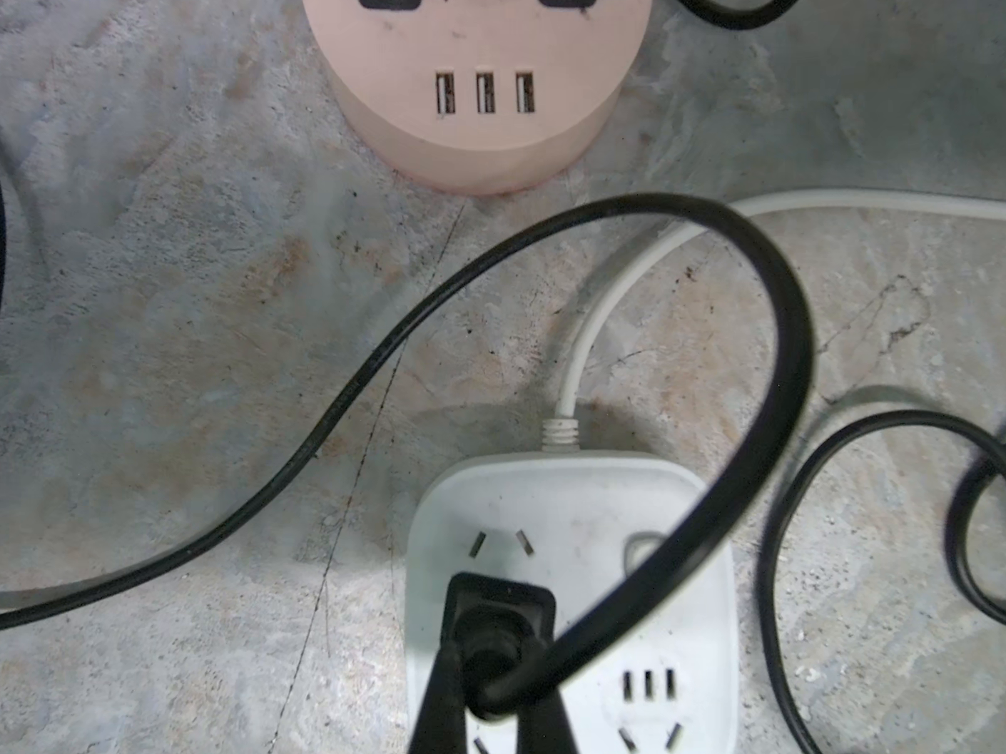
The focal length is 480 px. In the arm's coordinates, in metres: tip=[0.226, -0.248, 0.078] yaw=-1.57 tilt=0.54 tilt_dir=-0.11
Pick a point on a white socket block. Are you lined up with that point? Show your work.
White socket block: at (571, 501)
Spot straight below the gripper: (491, 660)
Error right in the picture ≈ 0.026 m
Error up in the picture ≈ 0.023 m
Picture right, in the arm's axes = (cos(yaw), sin(yaw)) = (cos(-1.57), sin(-1.57)) = (0.001, -1.000)
Picture up, in the arm's axes = (-sin(yaw), cos(yaw)) = (1.000, 0.001)
Move = error right × picture right + error up × picture up = 0.026 × (0.001, -1.000) + 0.023 × (1.000, 0.001) = (0.023, -0.026) m
Target = tip + move = (0.226, -0.248) + (0.023, -0.026) = (0.249, -0.274) m
Distance to move = √(0.023² + (-0.026)²) = 0.035 m
Lined up (within 0.02 m)? 0.035 ≥ 0.02, so no
